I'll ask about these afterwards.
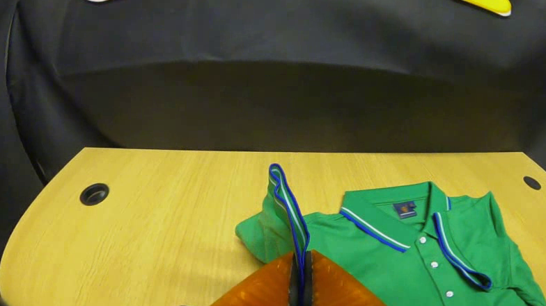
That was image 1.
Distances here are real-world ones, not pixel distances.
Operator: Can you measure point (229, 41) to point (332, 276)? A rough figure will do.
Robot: 28 cm
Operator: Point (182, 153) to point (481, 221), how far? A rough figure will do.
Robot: 47 cm
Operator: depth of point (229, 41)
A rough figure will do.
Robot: 24 cm
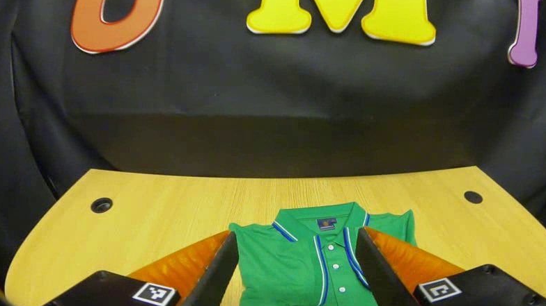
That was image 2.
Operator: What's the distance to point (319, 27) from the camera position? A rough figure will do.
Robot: 29 cm
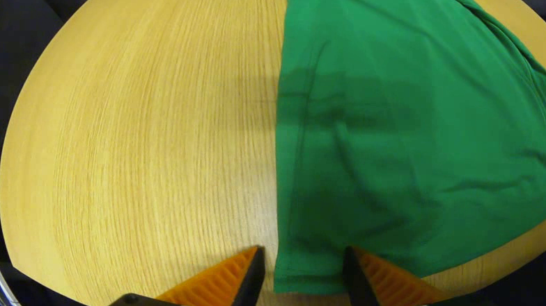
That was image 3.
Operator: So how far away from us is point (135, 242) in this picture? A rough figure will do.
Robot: 15 cm
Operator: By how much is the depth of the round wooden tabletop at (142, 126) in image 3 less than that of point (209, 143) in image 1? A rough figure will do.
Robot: 16 cm
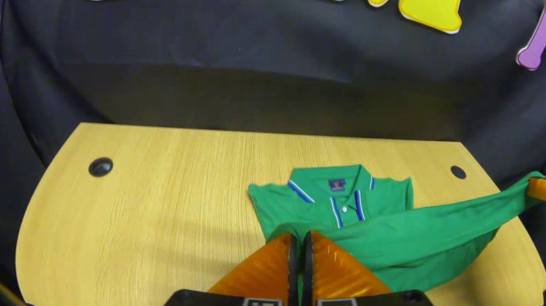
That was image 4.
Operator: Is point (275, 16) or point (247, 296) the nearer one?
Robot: point (247, 296)
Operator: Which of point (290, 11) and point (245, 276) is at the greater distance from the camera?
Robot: point (290, 11)
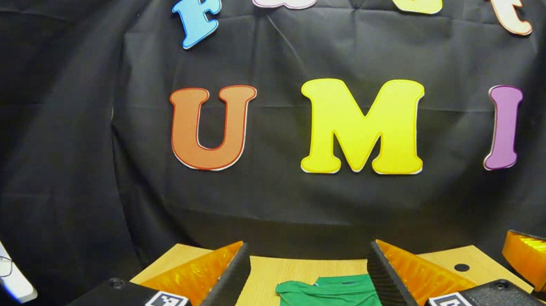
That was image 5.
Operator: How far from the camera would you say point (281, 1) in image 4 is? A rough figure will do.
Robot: 25 cm
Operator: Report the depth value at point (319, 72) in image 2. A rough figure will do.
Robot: 32 cm
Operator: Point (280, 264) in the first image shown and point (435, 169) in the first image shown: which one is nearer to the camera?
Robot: point (280, 264) in the first image shown
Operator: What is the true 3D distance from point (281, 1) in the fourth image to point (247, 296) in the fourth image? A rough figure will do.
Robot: 35 cm
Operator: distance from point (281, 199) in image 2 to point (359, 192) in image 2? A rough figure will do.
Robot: 17 cm
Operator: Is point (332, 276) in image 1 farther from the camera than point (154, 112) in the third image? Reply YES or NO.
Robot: NO
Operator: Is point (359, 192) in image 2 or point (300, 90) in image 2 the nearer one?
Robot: point (300, 90) in image 2
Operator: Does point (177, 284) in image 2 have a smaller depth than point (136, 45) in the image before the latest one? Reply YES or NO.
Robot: YES
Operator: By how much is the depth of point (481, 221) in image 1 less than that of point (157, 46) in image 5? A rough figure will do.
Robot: 44 cm
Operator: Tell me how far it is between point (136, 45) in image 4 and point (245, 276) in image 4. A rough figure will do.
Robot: 37 cm
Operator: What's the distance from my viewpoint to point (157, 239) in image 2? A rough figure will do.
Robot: 33 cm
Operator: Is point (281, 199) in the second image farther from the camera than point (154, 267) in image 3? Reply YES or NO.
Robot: YES
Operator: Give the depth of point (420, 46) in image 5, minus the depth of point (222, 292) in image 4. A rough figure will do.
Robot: 39 cm
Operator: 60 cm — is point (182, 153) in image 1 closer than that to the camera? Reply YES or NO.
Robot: YES
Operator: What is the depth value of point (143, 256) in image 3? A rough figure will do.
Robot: 15 cm
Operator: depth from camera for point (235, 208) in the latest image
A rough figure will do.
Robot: 60 cm
